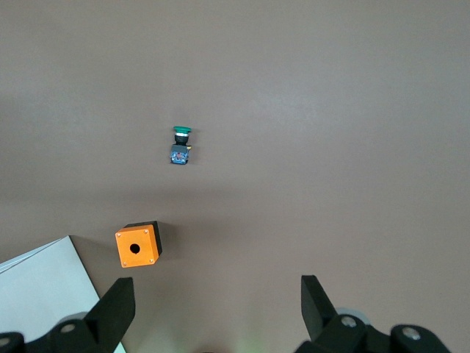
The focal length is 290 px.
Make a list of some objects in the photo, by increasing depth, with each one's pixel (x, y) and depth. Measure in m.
white paper: [48, 284], 0.538 m
orange box: [137, 244], 0.592 m

